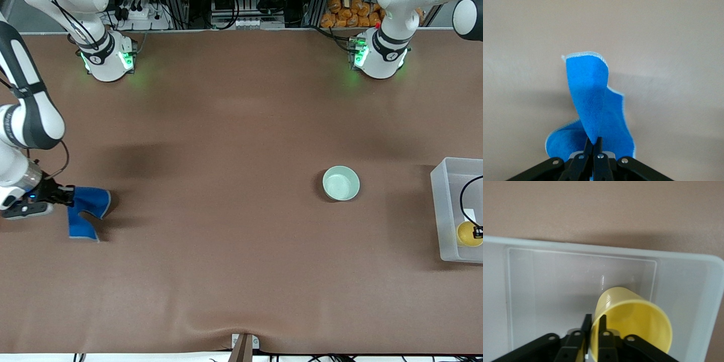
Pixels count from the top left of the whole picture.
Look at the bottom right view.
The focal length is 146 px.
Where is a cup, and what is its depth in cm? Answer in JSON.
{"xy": [633, 326], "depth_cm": 20.4}
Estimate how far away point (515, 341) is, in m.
0.231
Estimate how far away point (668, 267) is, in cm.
20.8
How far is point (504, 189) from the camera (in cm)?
18.9
